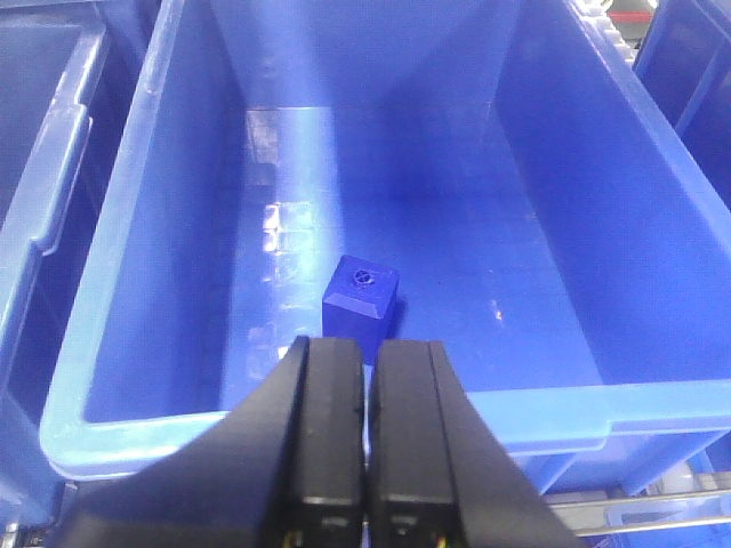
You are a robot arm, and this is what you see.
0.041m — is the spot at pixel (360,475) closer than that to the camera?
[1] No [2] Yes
1
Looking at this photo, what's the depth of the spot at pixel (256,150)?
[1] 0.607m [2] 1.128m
1
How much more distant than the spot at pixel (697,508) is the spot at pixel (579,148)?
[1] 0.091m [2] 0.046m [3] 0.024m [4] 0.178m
1
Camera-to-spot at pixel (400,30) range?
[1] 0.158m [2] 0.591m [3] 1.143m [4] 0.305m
2
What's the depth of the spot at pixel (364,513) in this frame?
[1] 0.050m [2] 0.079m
2
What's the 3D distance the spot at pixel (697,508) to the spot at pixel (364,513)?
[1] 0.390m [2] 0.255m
1
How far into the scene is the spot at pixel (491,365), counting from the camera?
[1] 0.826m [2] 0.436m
2
